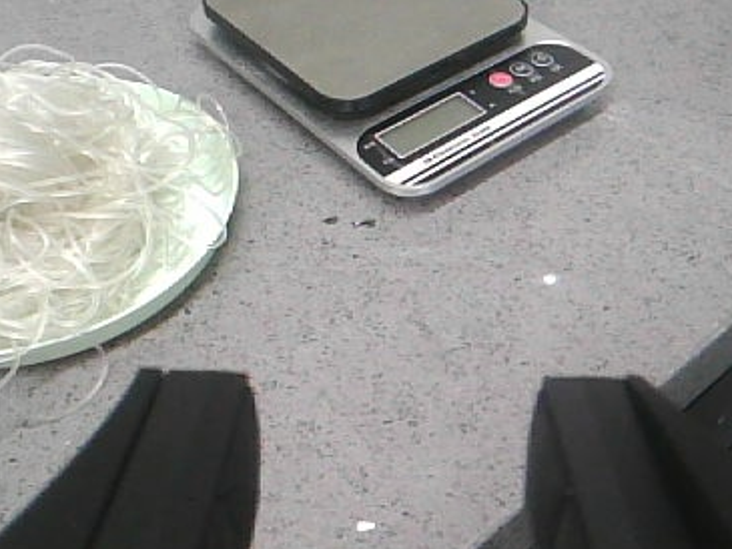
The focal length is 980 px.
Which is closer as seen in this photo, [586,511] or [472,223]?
[586,511]

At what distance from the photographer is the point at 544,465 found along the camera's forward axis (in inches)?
4.32

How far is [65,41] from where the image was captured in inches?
22.64

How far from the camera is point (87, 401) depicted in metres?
0.393

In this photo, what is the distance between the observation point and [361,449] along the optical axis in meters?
0.371

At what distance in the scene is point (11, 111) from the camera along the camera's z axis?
38.8cm

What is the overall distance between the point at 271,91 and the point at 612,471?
1.381 feet

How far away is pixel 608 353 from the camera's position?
0.395 m

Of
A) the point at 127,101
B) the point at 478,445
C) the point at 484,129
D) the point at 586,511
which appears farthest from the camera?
the point at 484,129

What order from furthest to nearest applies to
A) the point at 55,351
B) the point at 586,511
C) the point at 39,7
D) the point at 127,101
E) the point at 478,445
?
the point at 39,7, the point at 127,101, the point at 55,351, the point at 478,445, the point at 586,511

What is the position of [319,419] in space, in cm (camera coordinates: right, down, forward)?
(-1.7, 5.5, 38.1)

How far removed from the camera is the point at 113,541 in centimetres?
8.7

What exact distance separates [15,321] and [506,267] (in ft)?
0.664

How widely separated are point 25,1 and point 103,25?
63mm

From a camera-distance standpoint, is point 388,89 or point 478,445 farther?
point 388,89

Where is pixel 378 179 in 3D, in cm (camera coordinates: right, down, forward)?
(0.5, -4.3, 44.4)

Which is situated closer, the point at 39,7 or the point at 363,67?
the point at 363,67

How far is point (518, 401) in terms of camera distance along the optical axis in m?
0.381

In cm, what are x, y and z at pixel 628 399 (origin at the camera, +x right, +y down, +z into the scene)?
(2.9, 1.4, 11.1)

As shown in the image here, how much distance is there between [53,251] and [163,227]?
0.052 m

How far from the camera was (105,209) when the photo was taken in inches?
16.21

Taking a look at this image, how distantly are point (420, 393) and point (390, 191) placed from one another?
0.101 meters

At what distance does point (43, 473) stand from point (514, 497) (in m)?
0.172
